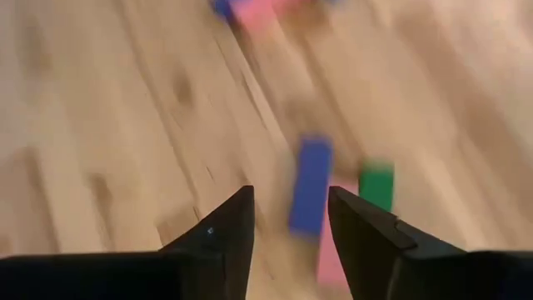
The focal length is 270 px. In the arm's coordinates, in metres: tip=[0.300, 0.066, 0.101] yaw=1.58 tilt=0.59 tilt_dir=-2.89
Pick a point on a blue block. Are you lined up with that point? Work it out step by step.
Blue block: pixel (310, 185)
Going straight down, the gripper lands at: (307, 201)
Error right in the picture ≈ 0.002 m
Error up in the picture ≈ 0.012 m
Picture right, in the arm's axes = (cos(yaw), sin(yaw)) = (cos(1.58), sin(1.58)) = (-0.009, 1.000)
Picture up, in the arm's axes = (-sin(yaw), cos(yaw)) = (-1.000, -0.009)
Move = error right · picture right + error up · picture up = 0.002 · (-0.009, 1.000) + 0.012 · (-1.000, -0.009) = (-0.012, 0.002) m
New position = tip + move = (0.300, 0.066) + (-0.012, 0.002) = (0.288, 0.068) m
Length of the move = √((-0.012)² + 0.002²) = 0.012 m
Lined up (within 0.02 m)? 0.012 < 0.02, so yes
